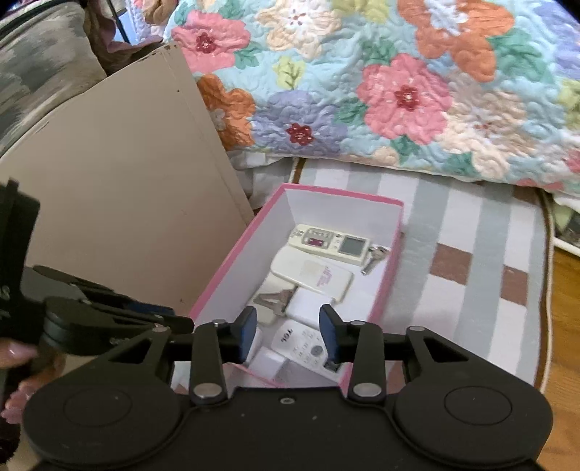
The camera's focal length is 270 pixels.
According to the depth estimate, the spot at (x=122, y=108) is 25.7 centimetres from the camera.
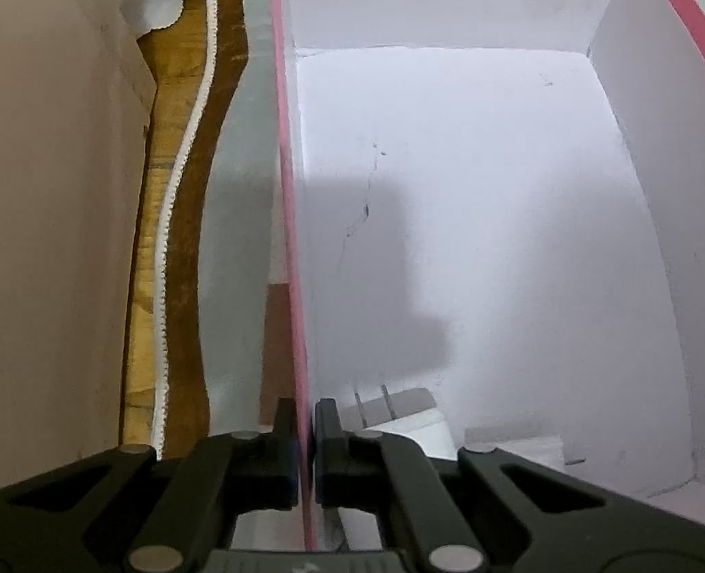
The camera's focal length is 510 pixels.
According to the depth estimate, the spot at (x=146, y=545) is 5.9 centimetres from the camera.
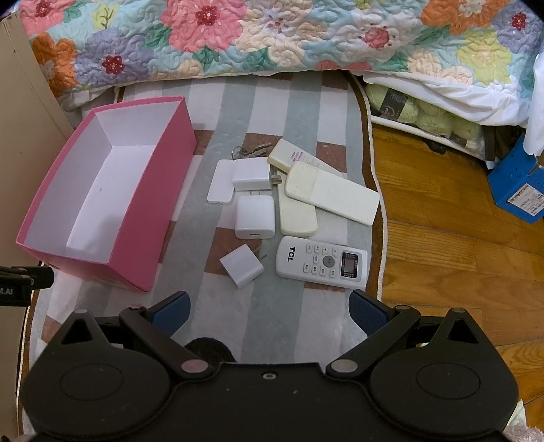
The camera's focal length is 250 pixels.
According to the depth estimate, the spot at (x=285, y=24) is 30.0 centimetres from the camera.
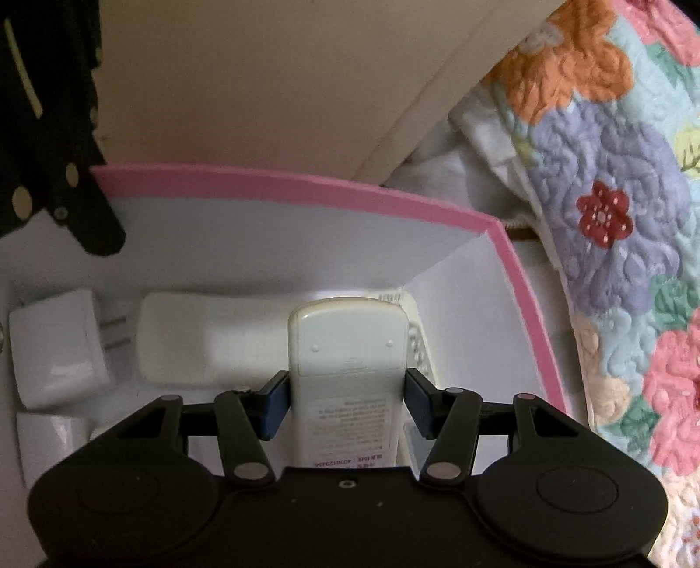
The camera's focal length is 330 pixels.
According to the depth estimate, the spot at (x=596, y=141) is 16.3 centimetres from the camera.
